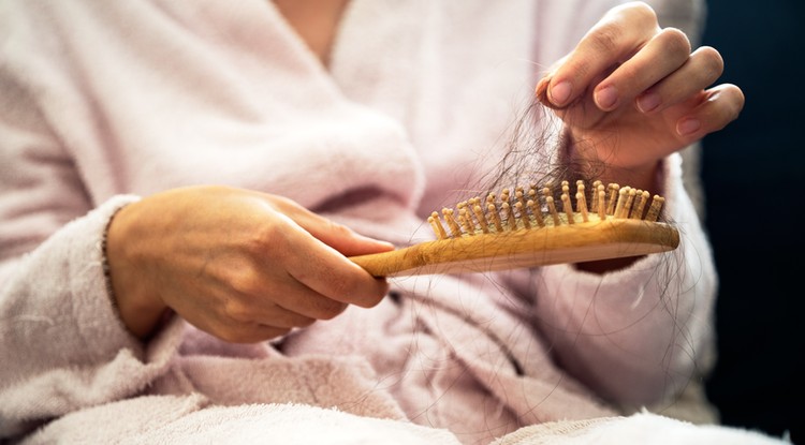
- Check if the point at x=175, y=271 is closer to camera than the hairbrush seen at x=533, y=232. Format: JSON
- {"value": false}
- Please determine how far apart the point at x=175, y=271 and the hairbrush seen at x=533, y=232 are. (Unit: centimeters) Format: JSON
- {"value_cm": 23.1}
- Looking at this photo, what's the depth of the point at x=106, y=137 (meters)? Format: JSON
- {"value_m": 0.774}
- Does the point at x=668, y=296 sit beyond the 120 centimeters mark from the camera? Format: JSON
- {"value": false}
